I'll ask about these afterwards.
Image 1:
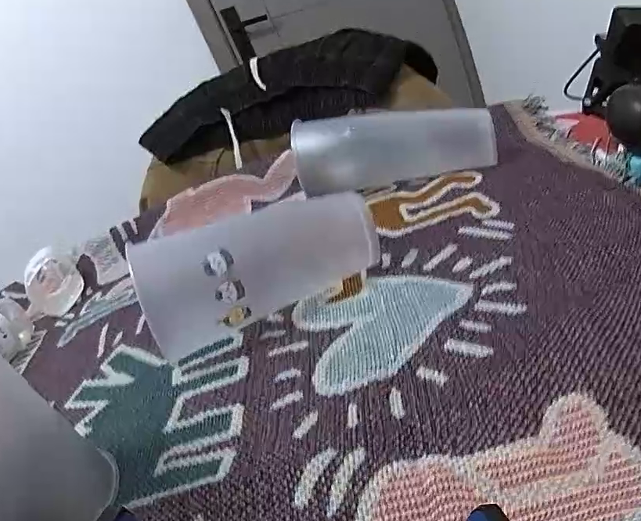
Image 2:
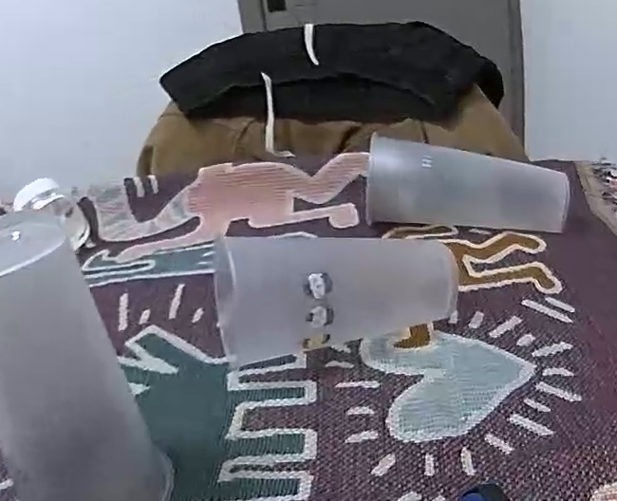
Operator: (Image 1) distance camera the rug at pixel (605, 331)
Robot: 20.3cm
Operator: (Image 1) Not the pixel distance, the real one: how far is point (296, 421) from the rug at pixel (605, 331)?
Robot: 15.9cm
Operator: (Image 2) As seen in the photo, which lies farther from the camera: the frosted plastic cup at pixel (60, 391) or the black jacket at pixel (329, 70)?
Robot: The black jacket
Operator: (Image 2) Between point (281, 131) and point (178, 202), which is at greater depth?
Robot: Point (281, 131)
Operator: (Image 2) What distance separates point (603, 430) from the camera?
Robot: 28.8cm
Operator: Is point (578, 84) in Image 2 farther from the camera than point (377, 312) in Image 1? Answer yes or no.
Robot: Yes
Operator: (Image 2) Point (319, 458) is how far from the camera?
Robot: 29.6cm
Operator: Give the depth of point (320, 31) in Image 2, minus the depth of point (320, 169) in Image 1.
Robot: 40.6cm
